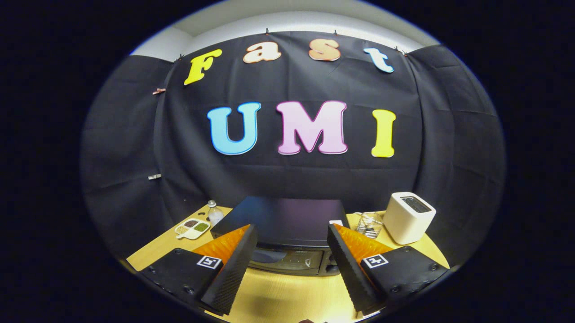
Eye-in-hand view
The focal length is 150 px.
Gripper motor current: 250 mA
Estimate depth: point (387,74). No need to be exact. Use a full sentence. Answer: Point (387,74) is at a depth of 63 cm.
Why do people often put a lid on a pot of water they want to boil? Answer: The lid traps heat, so the water boils sooner.
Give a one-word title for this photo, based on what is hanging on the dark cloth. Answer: Letters
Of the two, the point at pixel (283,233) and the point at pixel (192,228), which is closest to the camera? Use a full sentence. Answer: Of the point at pixel (192,228) and the point at pixel (283,233), the one nearer the lens is the point at pixel (283,233).
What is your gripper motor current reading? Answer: 250 mA
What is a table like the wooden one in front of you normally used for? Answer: It is used to hold things at a convenient height for working or eating.
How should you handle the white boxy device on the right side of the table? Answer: Gently, keeping it upright
